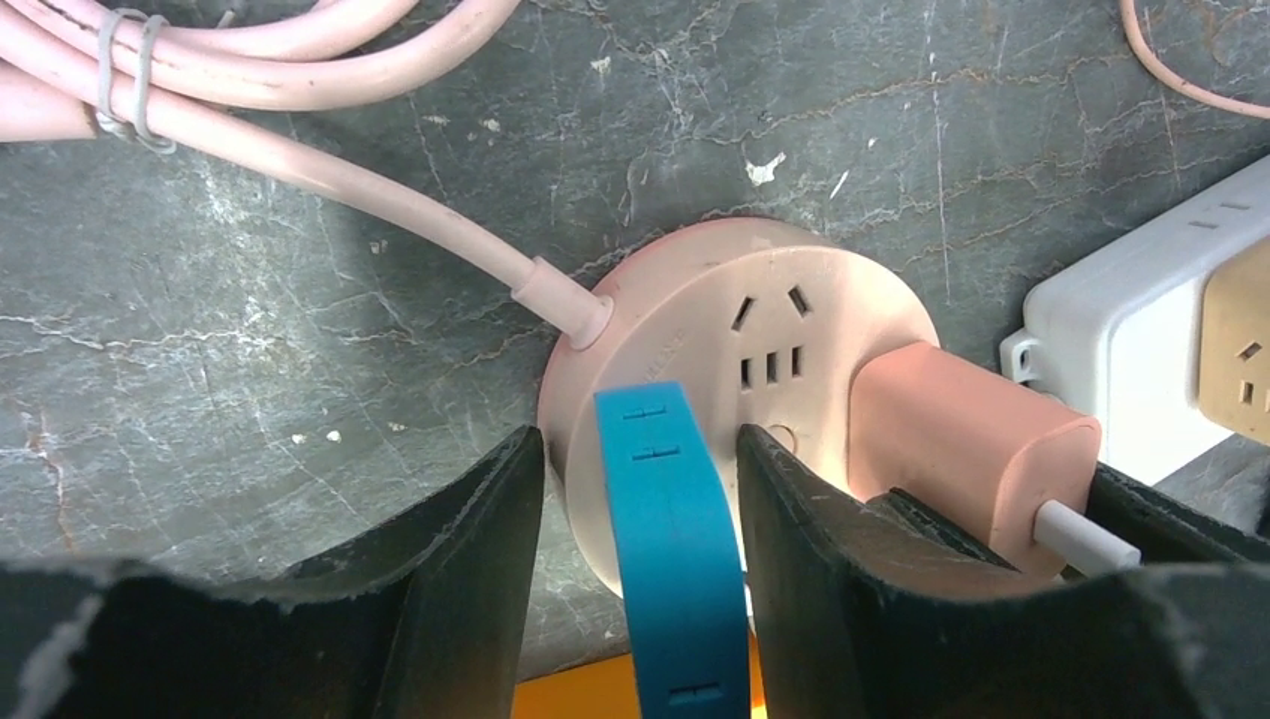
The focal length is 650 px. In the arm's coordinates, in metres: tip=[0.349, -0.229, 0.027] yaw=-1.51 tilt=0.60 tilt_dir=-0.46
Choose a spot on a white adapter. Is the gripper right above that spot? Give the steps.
White adapter: at (1104, 345)
Going straight down, the gripper lands at: (610, 405)
Gap right in the image ≈ 0.136 m
Gap up in the image ≈ 0.010 m
Image right, in the arm's axes = (cos(yaw), sin(yaw)) = (cos(-1.51), sin(-1.51)) = (0.061, -0.998)
Image up, in the arm's axes = (-sin(yaw), cos(yaw)) = (0.998, 0.061)
Move = gap right × image right + gap up × image up = 0.136 × (0.061, -0.998) + 0.010 × (0.998, 0.061) = (0.018, -0.135) m
Target = tip + move = (0.349, -0.229) + (0.018, -0.135) = (0.367, -0.364) m
Distance to move = √(0.018² + (-0.135)²) = 0.136 m
Lined up (within 0.02 m)? 0.136 ≥ 0.02, so no
